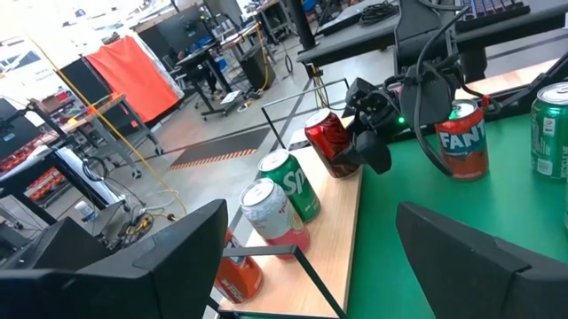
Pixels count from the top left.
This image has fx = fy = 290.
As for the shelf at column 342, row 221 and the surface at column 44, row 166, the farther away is the surface at column 44, row 166.
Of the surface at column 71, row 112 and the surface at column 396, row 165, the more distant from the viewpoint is the surface at column 71, row 112.
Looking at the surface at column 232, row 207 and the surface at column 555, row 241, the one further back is the surface at column 232, row 207.
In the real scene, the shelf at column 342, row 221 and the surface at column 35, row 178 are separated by 10.4 feet, point to point.
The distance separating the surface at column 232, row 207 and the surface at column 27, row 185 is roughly 6.1 feet.
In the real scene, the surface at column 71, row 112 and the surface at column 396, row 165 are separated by 15.2 feet, point to point.
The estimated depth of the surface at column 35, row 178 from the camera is 8.4 feet.
